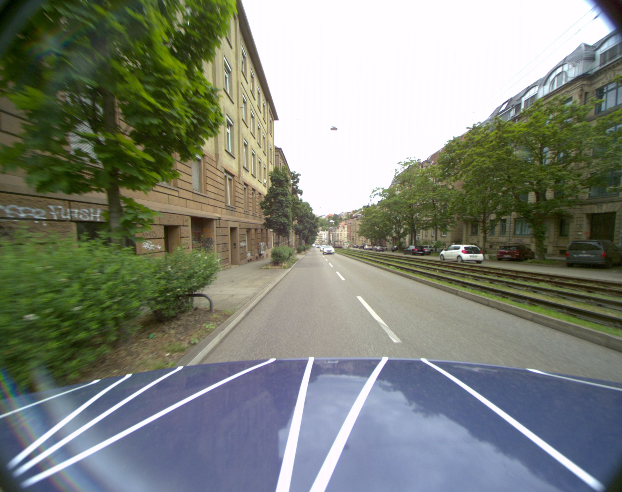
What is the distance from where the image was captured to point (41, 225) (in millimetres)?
4119

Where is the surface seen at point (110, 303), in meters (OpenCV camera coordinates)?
(-1.80, 0.49, 1.95)

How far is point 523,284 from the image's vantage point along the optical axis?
25.5 feet

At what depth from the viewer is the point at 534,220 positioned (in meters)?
16.7

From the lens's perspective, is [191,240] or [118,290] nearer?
[118,290]

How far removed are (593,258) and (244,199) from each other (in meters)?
23.5

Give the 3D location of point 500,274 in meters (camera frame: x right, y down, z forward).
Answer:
(8.19, 1.12, 9.49)

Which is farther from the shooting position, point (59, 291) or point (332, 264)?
point (332, 264)

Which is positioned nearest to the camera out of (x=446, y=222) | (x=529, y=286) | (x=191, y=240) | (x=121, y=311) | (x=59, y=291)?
(x=59, y=291)

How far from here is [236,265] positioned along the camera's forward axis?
1476cm

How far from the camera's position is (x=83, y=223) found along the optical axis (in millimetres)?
4871

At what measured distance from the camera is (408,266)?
45.9 ft

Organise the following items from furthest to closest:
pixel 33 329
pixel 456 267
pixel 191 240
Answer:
1. pixel 456 267
2. pixel 191 240
3. pixel 33 329

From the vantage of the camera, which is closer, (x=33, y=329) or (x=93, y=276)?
(x=33, y=329)

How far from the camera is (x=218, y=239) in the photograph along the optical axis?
1165cm

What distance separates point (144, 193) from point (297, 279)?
8398 millimetres

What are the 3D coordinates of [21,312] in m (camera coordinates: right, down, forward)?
(-1.97, 0.43, 1.48)

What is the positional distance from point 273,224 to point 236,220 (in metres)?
2.62

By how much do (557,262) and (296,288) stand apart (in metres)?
21.2

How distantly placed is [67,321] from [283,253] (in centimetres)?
1208

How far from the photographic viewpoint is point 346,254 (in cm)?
2764

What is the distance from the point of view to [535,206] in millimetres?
16554

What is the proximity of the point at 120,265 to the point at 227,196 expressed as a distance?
1219cm
